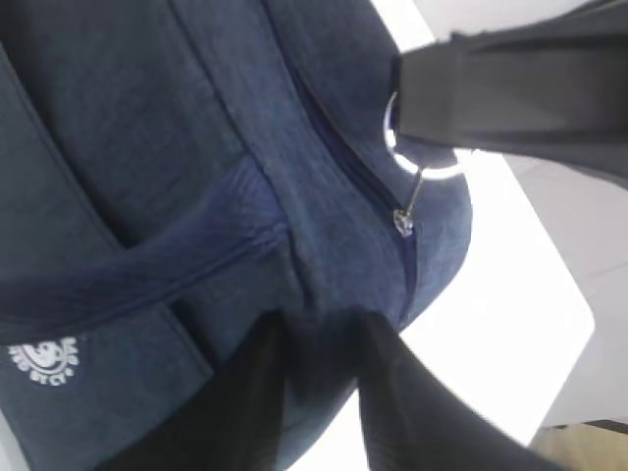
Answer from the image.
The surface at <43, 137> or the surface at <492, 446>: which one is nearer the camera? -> the surface at <492, 446>
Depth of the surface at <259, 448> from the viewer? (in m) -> 0.076 metres
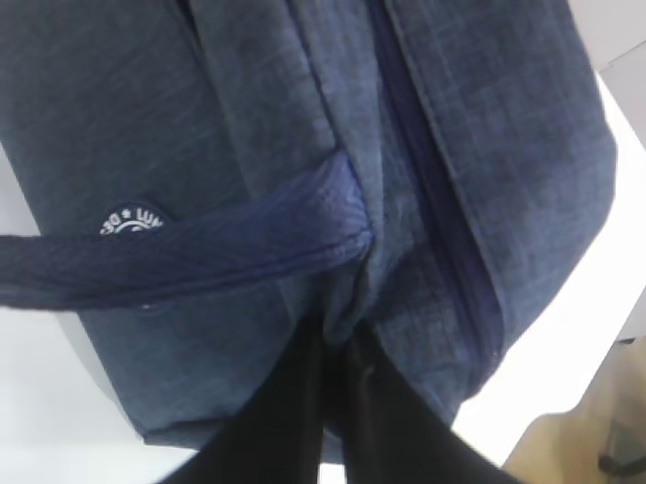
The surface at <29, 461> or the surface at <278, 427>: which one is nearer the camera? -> the surface at <278, 427>
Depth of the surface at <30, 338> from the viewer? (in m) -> 0.185 metres
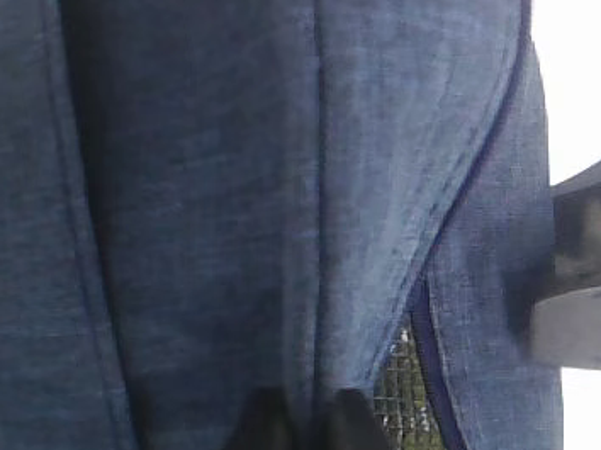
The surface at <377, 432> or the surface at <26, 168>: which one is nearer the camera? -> the surface at <377, 432>
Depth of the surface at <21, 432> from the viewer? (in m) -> 0.129 metres
